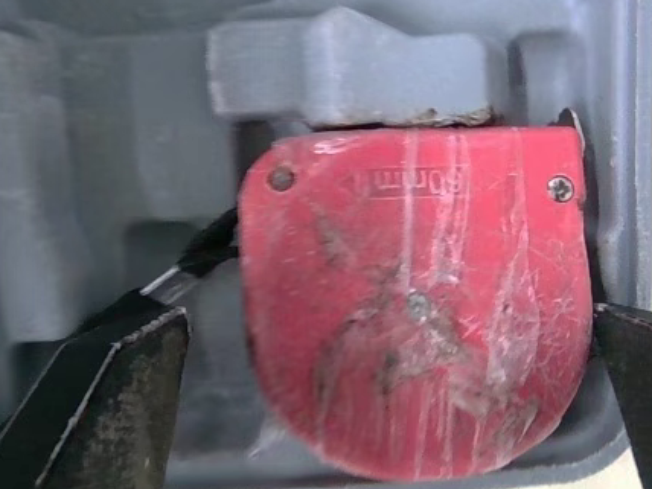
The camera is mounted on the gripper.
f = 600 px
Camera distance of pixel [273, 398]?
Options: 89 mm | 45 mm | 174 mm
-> 89 mm
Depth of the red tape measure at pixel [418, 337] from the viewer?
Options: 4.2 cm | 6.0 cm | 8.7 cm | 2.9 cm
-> 8.7 cm
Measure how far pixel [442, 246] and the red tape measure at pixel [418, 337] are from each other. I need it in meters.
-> 0.014 m
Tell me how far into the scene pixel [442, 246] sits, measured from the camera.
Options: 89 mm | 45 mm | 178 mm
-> 89 mm
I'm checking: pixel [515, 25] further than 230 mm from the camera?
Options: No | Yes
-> No
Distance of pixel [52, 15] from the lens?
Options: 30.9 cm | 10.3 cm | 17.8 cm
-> 10.3 cm
